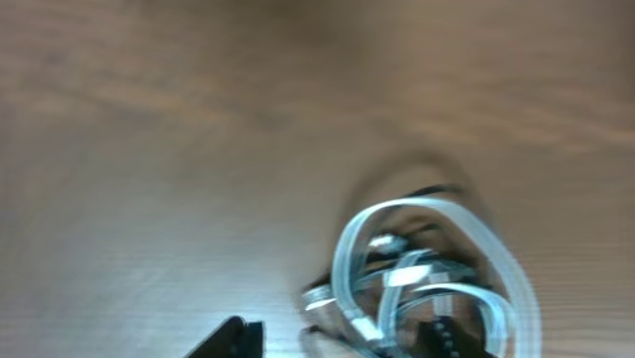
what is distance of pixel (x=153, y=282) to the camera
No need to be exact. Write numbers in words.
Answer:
Two hundred sixty-four millimetres.
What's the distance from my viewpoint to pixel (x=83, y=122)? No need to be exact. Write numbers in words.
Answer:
Two hundred fifty-four millimetres.
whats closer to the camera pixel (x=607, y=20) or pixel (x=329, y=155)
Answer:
Pixel (x=329, y=155).
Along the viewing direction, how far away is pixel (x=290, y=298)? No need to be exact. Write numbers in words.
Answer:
Two hundred eighty-two millimetres.
